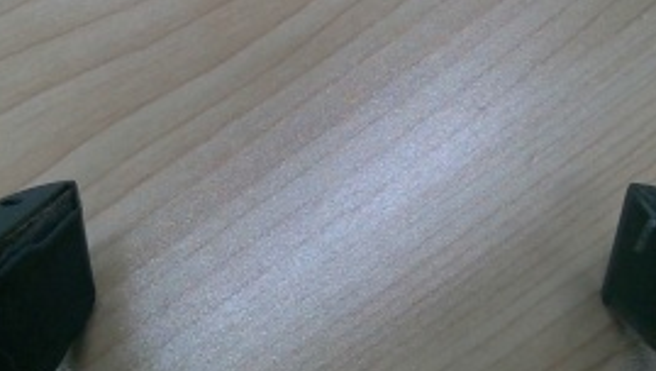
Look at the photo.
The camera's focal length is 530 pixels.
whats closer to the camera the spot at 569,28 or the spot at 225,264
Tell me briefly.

The spot at 225,264 is the nearer one.

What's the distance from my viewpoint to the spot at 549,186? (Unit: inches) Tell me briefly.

About 4.3 inches from the camera.

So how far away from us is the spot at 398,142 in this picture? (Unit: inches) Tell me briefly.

4.4 inches from the camera.

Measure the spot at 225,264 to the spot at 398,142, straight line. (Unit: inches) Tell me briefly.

Looks like 1.7 inches.

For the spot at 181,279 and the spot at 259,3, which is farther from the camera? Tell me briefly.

The spot at 259,3, I'd say.

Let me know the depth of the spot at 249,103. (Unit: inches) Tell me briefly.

Depth: 4.5 inches.

